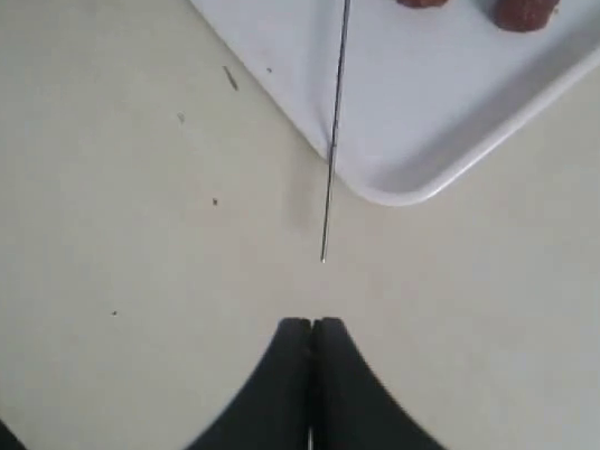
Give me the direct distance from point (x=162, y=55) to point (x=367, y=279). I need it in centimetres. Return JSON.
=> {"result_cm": 15.3}
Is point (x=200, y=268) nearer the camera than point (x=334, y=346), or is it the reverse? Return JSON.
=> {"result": "point (x=334, y=346)"}
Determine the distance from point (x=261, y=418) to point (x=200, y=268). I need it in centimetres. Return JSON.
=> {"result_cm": 20.8}
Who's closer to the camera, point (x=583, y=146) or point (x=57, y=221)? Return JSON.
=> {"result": "point (x=583, y=146)"}
